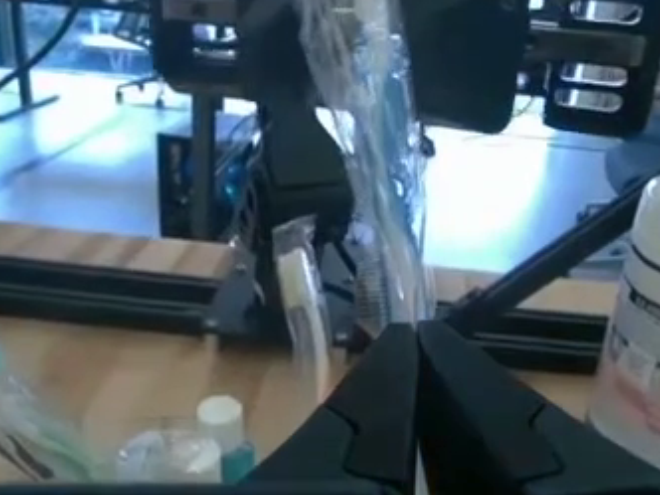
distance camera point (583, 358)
About 53.7 centimeters.
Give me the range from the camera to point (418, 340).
About 9.6 centimeters.
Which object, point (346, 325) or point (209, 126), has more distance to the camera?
Point (209, 126).
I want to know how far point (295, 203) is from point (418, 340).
About 40.4 centimeters.
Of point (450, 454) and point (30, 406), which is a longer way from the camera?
Point (30, 406).
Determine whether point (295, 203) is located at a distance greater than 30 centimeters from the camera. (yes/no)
Yes.
